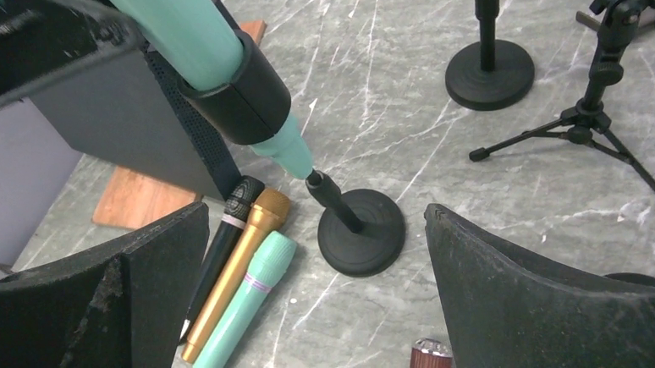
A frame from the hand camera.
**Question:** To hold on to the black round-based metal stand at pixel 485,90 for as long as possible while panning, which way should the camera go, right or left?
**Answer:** Right

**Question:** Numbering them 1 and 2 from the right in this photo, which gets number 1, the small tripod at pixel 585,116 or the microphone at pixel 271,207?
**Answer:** The small tripod

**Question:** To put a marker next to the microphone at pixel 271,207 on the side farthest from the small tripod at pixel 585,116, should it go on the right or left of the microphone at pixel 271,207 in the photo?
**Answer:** Left

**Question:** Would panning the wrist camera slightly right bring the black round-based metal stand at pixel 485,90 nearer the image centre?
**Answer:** Yes

